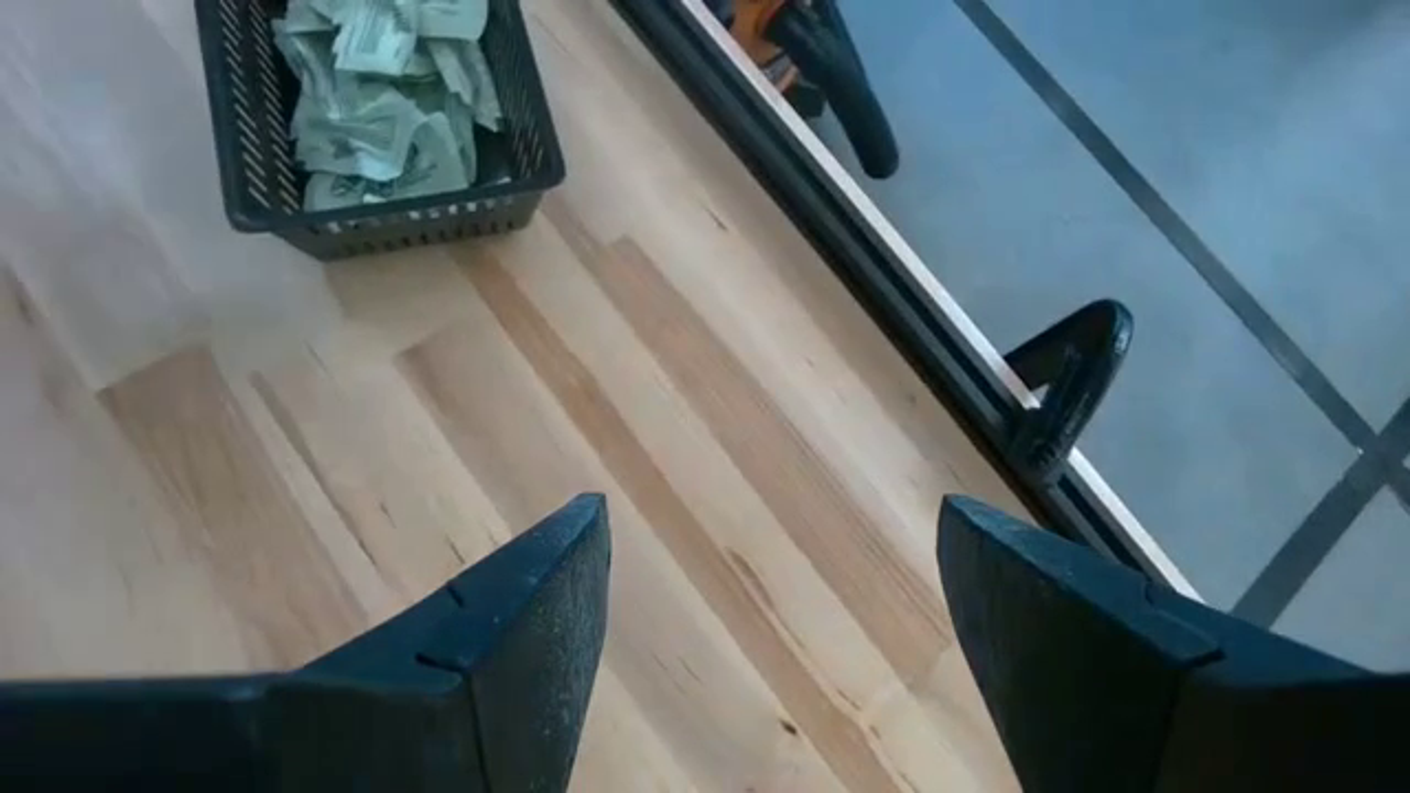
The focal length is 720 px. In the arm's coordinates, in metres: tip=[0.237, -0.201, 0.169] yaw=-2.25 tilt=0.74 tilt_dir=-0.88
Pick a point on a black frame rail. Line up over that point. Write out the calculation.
Black frame rail: at (884, 287)
Going straight down, the gripper lands at: (661, 609)
Error right in the image ≈ 0.095 m
Error up in the image ≈ 0.140 m
Image right, in the arm's axes = (cos(yaw), sin(yaw)) = (cos(-2.25), sin(-2.25)) = (-0.628, -0.778)
Image up, in the arm's axes = (-sin(yaw), cos(yaw)) = (0.778, -0.628)
Move = error right × image right + error up × image up = 0.095 × (-0.628, -0.778) + 0.140 × (0.778, -0.628) = (0.049, -0.162) m
Target = tip + move = (0.237, -0.201) + (0.049, -0.162) = (0.286, -0.363) m
Length of the move = √(0.049² + (-0.162)²) = 0.169 m
Already lined up (within 0.02 m)? 0.169 ≥ 0.02, so no
